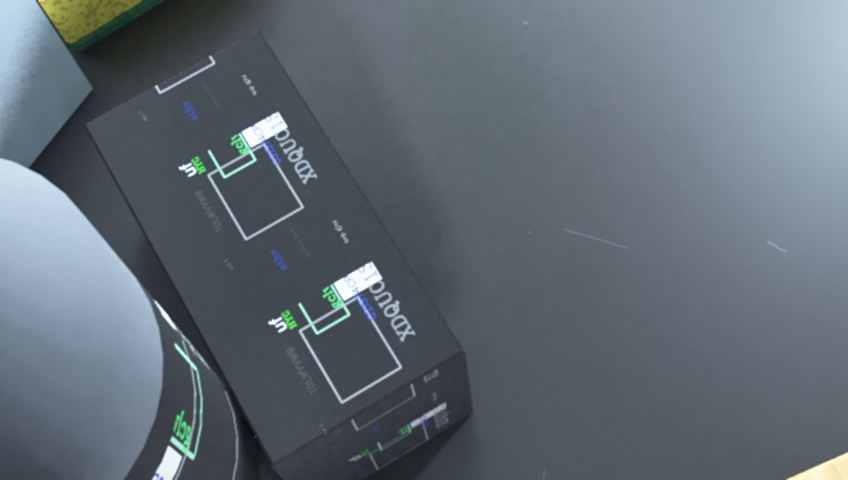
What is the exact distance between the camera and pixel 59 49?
44.1 cm

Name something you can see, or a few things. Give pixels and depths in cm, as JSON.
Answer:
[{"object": "box", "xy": [284, 267], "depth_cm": 36.4}]

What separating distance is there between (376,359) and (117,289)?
0.118m

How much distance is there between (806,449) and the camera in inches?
15.99

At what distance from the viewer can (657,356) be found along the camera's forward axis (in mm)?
420

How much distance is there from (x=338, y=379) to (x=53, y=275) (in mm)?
135

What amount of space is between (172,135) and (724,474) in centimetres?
20.2

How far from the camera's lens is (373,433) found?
1.219 ft

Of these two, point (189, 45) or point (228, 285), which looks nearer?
point (228, 285)

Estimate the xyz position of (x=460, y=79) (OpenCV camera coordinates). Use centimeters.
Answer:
(1.3, -5.8, 46.3)

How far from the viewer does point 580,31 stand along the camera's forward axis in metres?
0.467

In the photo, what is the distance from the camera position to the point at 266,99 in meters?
0.385

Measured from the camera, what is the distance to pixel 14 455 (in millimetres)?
224

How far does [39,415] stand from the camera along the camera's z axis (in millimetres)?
225

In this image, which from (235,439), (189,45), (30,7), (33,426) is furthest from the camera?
(189,45)

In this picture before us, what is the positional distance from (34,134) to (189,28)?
0.070 metres

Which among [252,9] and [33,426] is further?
[252,9]

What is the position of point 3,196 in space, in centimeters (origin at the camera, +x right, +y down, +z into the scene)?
(-7.5, -0.8, 22.8)
